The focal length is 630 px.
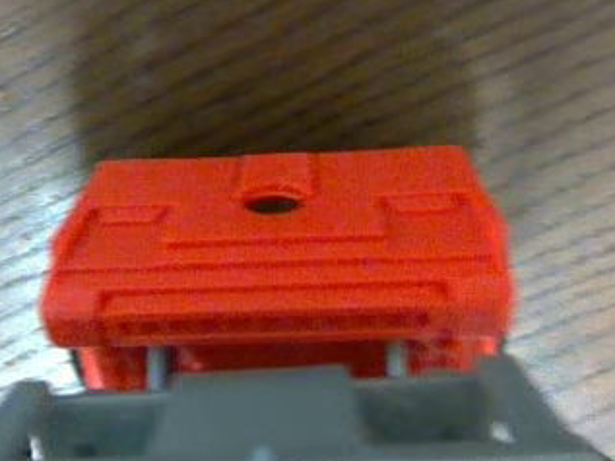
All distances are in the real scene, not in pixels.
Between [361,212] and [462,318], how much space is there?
0.017 m

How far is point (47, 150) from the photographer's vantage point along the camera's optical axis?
0.104m

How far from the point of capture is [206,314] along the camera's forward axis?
0.202 ft

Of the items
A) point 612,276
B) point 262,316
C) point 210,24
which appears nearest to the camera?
point 262,316

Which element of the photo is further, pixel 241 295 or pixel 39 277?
pixel 39 277

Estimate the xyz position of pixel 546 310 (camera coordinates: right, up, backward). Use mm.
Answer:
(45, -15, -122)

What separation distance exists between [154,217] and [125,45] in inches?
1.48

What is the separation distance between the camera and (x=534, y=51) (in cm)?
10.0

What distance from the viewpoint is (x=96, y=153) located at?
105 millimetres

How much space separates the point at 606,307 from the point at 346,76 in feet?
0.220

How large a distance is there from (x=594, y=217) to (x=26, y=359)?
0.111 metres

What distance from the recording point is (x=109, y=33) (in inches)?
3.80

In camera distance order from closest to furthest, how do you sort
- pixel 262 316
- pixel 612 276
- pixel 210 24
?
pixel 262 316 < pixel 210 24 < pixel 612 276

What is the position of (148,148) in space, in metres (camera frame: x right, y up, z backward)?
(-0.027, 0.014, -0.105)

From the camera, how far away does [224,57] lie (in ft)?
0.324

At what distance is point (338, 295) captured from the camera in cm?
6.3

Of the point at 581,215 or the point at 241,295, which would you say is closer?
the point at 241,295

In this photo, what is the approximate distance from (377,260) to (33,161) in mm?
68

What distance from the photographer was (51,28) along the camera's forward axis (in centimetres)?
9.6

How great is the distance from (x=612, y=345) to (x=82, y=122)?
10.7 cm

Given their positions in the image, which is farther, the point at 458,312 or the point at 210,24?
the point at 210,24

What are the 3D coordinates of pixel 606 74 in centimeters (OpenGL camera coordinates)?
(4.7, 2.4, -10.2)

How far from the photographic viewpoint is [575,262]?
0.117 m
